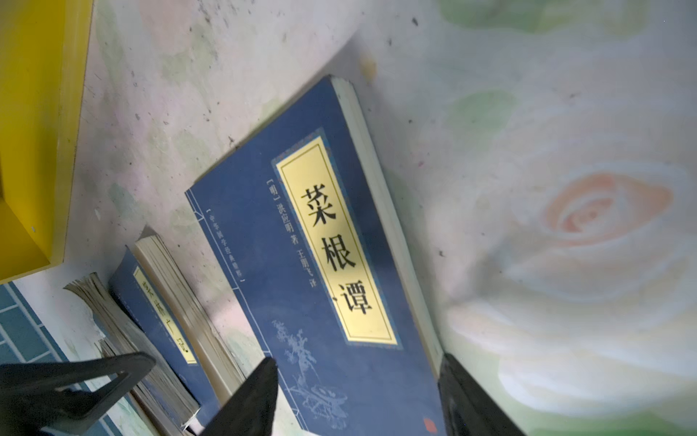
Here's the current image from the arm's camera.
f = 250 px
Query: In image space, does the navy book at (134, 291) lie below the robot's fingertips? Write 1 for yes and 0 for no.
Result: 0.
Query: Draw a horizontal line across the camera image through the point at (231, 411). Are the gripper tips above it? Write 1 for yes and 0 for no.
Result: 1.
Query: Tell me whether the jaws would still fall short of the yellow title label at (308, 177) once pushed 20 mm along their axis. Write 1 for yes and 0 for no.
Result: 1
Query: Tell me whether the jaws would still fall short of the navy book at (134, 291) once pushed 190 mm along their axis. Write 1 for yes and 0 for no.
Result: 0
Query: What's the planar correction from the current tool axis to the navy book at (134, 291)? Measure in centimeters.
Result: Aligning the claw with the navy book at (134, 291) in gripper coordinates takes 21.2 cm to the left and 7.1 cm down.
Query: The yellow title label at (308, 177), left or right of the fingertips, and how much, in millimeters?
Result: For the yellow title label at (308, 177): 18 mm to the left.
